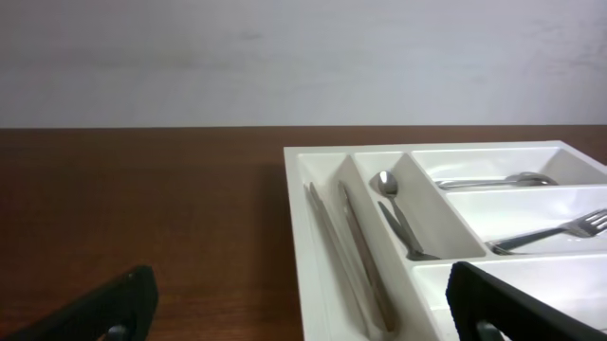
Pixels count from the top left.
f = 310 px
closest to lens, the surface at 16,197 or the surface at 402,68:
surface at 16,197
the white wall at pixel 285,57 depth (cm):
56.8
Euclidean the surface at 16,197–the white wall at pixel 285,57 (cm):
45.4
depth of the surface at 91,266 (cm):
31.0
the surface at 247,271 range from camera (cm):
31.3
